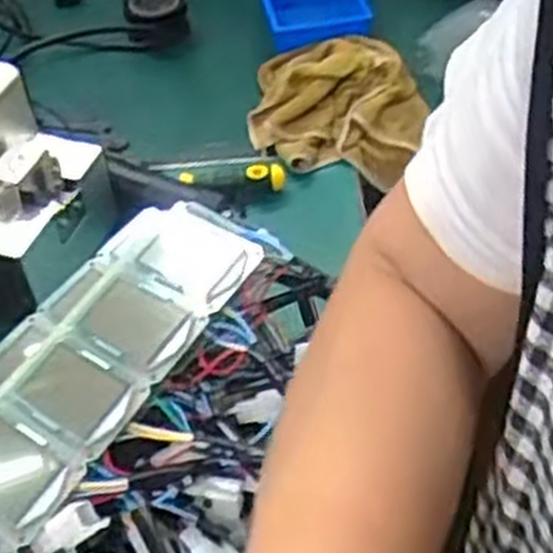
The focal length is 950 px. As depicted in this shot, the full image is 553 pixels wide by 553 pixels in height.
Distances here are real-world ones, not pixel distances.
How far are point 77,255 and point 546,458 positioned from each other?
18.74 inches

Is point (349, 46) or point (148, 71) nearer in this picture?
point (349, 46)

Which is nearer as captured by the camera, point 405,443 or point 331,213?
point 405,443

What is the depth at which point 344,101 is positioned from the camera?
2.729 feet

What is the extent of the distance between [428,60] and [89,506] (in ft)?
1.908

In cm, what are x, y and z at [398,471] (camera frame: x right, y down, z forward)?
(3.6, 5.7, 28.6)

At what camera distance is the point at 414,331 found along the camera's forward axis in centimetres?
32.1

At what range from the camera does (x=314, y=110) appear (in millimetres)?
829

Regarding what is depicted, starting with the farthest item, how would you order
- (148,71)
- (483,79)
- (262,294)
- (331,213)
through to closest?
1. (148,71)
2. (331,213)
3. (262,294)
4. (483,79)

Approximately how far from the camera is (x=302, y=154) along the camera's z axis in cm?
80.9

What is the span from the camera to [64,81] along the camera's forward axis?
3.040 feet

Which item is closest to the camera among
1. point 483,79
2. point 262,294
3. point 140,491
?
point 483,79

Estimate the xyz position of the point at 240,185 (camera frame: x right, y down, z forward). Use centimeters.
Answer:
(-3.0, -7.5, 78.8)

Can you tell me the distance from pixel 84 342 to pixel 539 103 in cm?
31.4

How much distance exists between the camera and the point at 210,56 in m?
1.023

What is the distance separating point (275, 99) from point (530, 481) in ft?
1.889

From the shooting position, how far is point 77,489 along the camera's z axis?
0.487m

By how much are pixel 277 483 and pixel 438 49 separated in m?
0.676

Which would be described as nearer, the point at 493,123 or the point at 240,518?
the point at 493,123

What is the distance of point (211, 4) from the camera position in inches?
40.24

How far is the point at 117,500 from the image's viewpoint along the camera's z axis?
494 millimetres

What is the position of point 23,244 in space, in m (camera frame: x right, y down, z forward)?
(-0.182, -0.024, 0.693)

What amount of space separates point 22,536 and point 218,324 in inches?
5.69
